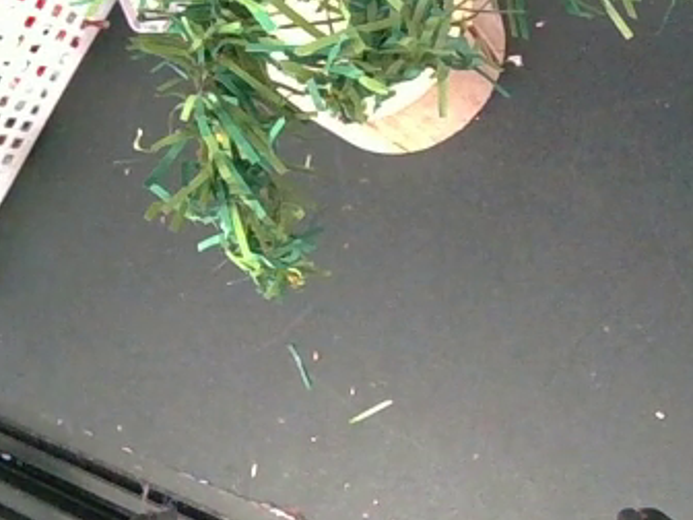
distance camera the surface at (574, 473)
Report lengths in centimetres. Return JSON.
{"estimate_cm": 32.0}
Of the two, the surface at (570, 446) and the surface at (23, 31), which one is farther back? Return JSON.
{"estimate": "surface at (23, 31)"}
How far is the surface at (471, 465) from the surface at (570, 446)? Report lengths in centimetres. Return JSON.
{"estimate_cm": 4.2}
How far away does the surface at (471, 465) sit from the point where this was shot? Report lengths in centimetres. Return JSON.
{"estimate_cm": 33.8}
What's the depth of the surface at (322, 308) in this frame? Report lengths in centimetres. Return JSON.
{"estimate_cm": 37.6}
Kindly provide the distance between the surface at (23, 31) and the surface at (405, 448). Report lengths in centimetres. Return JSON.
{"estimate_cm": 26.3}
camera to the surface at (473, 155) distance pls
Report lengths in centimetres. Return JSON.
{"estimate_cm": 35.4}
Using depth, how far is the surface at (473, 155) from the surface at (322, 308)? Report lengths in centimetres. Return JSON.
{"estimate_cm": 9.8}
